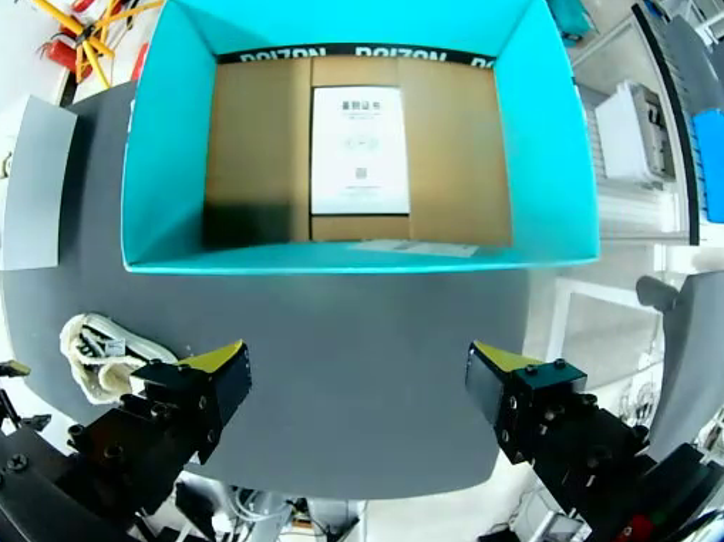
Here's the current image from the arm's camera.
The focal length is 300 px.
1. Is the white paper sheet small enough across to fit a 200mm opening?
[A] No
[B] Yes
B
